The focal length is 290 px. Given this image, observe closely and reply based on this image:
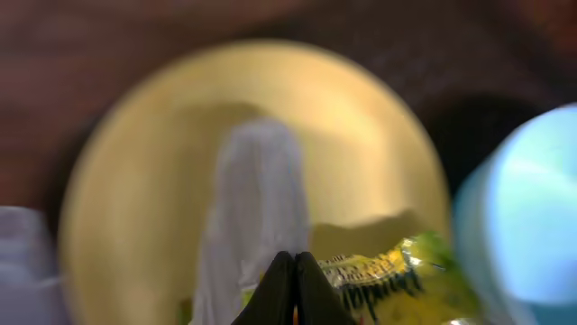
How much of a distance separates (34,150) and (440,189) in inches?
9.12

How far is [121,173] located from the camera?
0.512 feet

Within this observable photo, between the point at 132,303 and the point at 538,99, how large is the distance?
0.267 metres

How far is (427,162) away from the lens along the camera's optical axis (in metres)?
0.156

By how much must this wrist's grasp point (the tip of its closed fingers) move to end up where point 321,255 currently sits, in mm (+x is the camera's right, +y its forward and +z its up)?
(17, 61, -16)

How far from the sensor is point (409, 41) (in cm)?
19.7

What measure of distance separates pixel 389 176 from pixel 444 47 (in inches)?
4.05

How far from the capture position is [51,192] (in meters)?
0.166

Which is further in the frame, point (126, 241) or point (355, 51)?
point (355, 51)

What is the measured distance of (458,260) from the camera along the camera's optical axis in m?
0.130

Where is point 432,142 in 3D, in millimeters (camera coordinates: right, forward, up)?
(87, 180, 13)

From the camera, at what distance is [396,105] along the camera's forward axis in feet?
0.530

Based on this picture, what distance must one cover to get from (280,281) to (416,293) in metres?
0.083

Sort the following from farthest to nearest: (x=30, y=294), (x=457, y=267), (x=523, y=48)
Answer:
(x=523, y=48)
(x=30, y=294)
(x=457, y=267)

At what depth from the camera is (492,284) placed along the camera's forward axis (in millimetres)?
108

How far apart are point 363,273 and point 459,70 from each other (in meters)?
0.148

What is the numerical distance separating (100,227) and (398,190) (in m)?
0.158

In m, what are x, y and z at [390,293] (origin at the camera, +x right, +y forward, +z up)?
(0.044, 0.128, -0.057)

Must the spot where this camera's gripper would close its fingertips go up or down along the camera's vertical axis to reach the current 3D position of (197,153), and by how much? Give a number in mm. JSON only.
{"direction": "up", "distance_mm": 39}

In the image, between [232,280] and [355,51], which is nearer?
[232,280]

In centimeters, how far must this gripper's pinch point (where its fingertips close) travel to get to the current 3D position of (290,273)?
1.5

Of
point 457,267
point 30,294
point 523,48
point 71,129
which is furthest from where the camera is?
point 523,48

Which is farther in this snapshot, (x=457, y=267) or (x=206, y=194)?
(x=206, y=194)

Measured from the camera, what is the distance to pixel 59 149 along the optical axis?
0.173 m

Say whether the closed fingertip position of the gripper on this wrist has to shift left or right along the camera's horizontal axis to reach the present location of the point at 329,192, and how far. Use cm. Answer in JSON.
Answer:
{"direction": "right", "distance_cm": 2.3}

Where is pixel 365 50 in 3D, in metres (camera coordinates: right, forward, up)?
(0.050, 0.194, 0.075)

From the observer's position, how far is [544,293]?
0.151 metres
